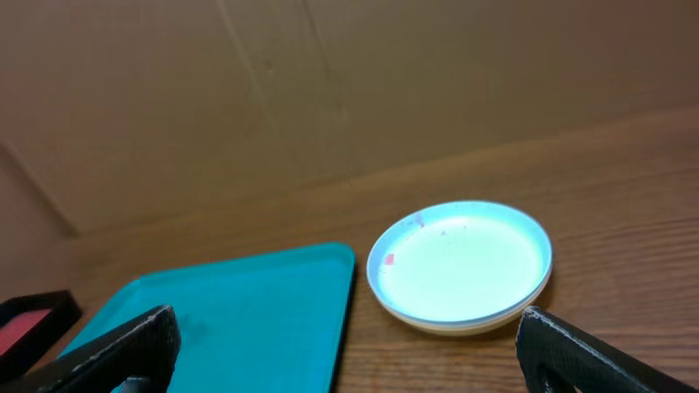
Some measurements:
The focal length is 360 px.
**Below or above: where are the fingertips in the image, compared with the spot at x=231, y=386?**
Above.

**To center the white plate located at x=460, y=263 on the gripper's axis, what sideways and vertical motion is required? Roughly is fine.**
0.12 metres right; 0.16 metres down.

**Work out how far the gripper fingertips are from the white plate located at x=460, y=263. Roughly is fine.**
0.32 metres.

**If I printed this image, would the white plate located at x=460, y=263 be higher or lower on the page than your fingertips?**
Higher.

